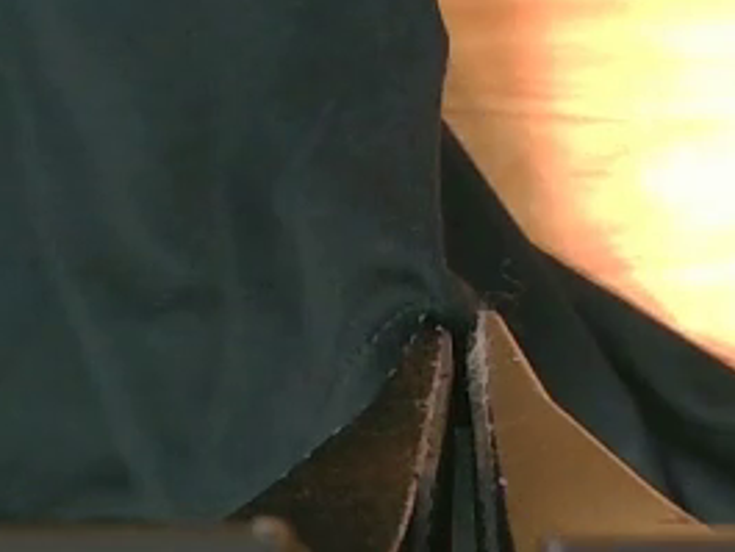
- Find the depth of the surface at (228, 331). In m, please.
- It's roughly 0.275 metres from the lens.
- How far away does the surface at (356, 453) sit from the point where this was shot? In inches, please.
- That's 4.0 inches.
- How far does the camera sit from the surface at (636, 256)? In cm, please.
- I'd estimate 27.0 centimetres.
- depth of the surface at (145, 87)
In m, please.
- It's 0.265 metres away.
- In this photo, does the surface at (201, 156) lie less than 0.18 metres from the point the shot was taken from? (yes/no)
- No.
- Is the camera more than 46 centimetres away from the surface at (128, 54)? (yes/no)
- No.
